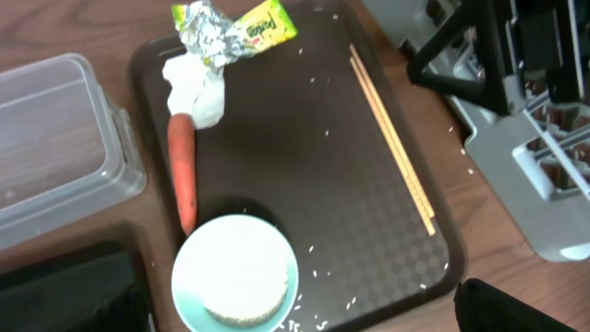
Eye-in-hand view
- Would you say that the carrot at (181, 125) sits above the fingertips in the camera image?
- Yes.
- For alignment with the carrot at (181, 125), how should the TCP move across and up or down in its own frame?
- The sideways and vertical offset from the gripper's axis to the carrot at (181, 125) is 13.7 centimetres left and 3.2 centimetres down.
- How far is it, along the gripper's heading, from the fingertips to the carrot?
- Along where the gripper points, the separation between its tips and the carrot is 28.7 centimetres.
